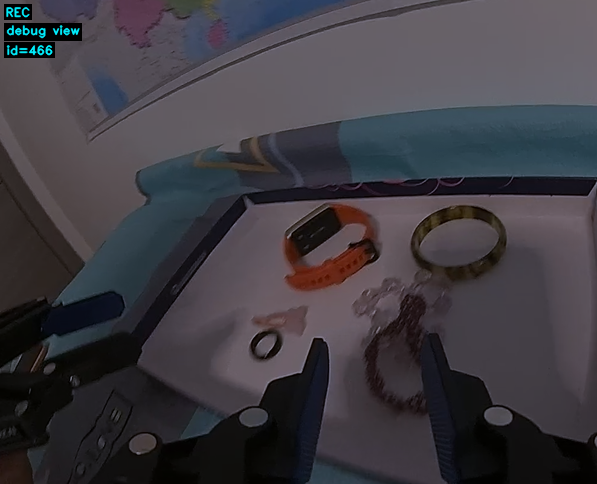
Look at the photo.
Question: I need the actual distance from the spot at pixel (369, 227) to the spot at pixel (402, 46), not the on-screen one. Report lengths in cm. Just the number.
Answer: 16.0

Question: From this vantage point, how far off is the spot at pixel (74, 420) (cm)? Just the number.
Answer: 26.4

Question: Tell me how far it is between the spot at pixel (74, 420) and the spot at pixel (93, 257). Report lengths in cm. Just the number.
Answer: 31.9

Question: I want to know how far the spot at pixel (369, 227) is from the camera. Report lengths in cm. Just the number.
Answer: 24.8

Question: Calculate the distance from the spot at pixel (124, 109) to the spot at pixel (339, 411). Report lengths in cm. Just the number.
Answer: 58.2

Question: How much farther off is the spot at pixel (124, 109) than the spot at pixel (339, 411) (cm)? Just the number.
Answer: 37.7

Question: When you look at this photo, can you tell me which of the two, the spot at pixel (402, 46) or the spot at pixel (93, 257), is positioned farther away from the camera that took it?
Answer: spot at pixel (93, 257)

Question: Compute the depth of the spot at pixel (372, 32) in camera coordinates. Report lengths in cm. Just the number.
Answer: 27.5

